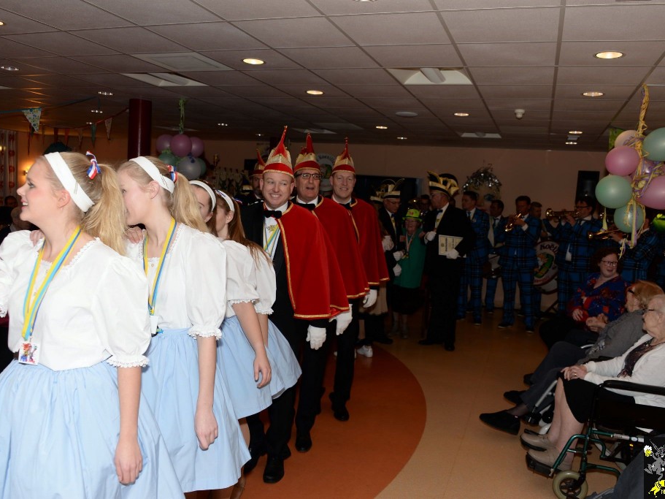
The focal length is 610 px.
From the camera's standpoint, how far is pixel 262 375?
270 centimetres

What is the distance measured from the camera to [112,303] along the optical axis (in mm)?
1799

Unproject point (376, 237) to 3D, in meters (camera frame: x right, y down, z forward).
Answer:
(0.38, -0.10, 5.33)

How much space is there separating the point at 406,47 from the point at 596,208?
6665mm

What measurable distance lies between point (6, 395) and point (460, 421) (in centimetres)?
363

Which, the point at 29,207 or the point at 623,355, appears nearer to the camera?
the point at 29,207

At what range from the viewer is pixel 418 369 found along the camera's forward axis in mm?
6064

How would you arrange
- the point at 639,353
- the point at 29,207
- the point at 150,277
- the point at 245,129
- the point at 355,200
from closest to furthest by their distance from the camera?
the point at 29,207
the point at 150,277
the point at 639,353
the point at 355,200
the point at 245,129

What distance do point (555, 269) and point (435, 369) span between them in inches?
163

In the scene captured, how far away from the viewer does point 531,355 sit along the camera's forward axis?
6.92m

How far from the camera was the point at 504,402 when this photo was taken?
17.1ft

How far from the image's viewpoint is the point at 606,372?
3.84 metres

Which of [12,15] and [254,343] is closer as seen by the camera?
[254,343]

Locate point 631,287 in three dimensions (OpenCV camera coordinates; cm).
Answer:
(202, 26, 411)

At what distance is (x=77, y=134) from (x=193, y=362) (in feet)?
46.8

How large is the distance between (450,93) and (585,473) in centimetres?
378

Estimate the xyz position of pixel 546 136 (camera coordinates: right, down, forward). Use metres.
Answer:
(3.13, -1.65, 8.94)

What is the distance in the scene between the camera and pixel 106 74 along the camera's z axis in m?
6.37

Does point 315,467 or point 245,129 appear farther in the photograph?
point 245,129

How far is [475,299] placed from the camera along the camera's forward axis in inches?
350

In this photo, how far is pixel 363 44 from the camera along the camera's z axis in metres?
4.43

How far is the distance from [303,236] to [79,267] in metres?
1.85

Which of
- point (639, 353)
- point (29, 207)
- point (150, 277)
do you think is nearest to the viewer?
point (29, 207)
